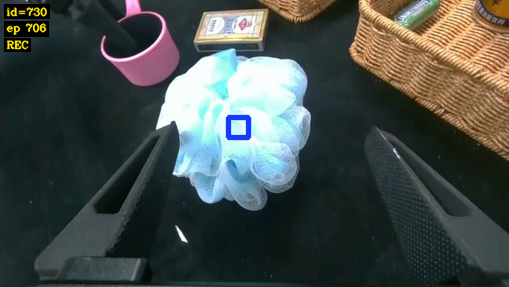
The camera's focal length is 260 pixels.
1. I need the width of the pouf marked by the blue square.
12.4 cm
